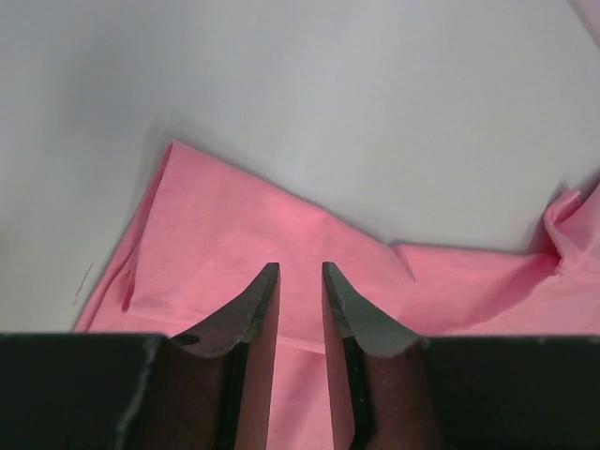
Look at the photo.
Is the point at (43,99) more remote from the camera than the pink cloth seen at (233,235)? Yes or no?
no
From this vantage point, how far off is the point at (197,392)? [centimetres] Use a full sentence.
Measured from the camera, the point at (197,392) is 5.2 centimetres away.
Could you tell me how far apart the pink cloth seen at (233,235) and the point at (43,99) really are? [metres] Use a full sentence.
The distance separating the pink cloth seen at (233,235) and the point at (43,99) is roughly 0.123 metres.
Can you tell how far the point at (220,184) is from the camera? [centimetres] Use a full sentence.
The range from the camera to the point at (220,184) is 22.2 centimetres.
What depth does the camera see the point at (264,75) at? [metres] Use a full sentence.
The range from the camera to the point at (264,75) is 0.226 metres.
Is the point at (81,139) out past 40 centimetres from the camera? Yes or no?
no
